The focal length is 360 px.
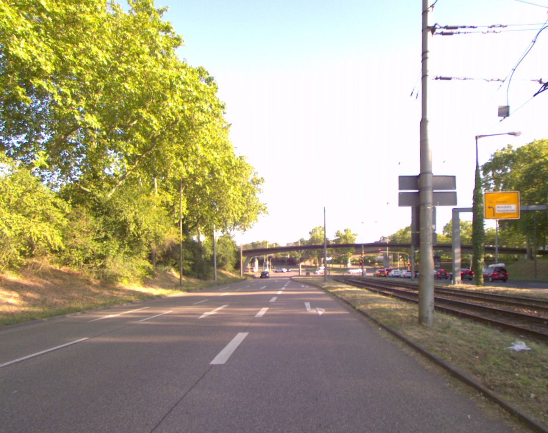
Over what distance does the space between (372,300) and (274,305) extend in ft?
14.5

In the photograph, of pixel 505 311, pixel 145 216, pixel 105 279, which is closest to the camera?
pixel 505 311

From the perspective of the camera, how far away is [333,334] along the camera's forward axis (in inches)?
337

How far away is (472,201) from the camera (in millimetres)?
23121

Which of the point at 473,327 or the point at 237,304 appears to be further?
the point at 237,304

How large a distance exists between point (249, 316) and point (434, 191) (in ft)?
25.2

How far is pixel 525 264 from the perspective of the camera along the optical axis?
167 feet

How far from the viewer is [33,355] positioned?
7641 millimetres

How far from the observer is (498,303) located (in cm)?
1406

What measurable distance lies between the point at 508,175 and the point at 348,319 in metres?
55.9

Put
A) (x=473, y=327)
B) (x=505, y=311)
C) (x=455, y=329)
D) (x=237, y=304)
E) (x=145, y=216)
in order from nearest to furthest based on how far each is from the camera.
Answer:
(x=455, y=329)
(x=473, y=327)
(x=505, y=311)
(x=237, y=304)
(x=145, y=216)

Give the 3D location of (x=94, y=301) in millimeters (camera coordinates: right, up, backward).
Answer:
(-9421, -4539, -18926)

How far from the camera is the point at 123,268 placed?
26179 mm

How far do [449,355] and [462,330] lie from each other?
111 inches

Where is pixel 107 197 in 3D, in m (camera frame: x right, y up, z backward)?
(-11.94, 1.16, -27.06)

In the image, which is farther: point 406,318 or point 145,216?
point 145,216

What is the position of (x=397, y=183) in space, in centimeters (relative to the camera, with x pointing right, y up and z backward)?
(289, 75, -838)

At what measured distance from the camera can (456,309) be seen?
42.9 feet

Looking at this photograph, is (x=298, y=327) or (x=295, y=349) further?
(x=298, y=327)

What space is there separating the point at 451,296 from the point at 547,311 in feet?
24.1

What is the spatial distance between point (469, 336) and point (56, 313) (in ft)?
49.4

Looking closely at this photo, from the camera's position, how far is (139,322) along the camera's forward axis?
1229 centimetres

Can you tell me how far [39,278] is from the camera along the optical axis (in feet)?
65.6
